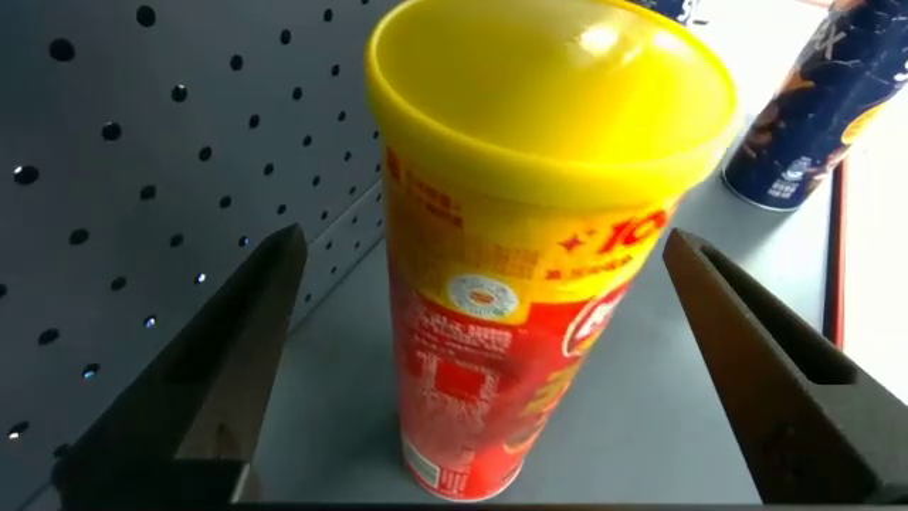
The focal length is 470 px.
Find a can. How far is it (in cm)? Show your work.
Location: (849, 71)
Edge pixels: (789, 76), (864, 127)
Span in pixels = √((864 - 789)² + (127 - 76)²) = 91 px
Real span ≈ 6.0 cm
Distance = focal length · real span / span in pixels = 470 · 6.0 / 91 = 31.0 cm
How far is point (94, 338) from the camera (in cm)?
16.5
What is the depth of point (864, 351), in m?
0.300
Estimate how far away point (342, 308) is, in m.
0.297
